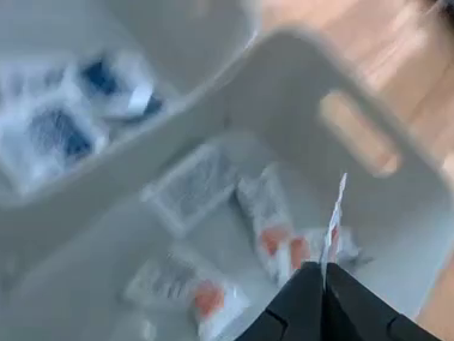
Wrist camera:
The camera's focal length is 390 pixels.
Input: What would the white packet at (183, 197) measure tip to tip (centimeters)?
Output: around 5.3 centimeters
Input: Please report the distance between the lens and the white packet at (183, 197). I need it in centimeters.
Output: around 21.3 centimeters
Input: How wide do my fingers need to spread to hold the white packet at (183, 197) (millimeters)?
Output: around 32 millimeters
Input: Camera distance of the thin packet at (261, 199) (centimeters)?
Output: around 23.3 centimeters
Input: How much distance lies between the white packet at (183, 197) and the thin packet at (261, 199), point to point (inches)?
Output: around 1.8 inches
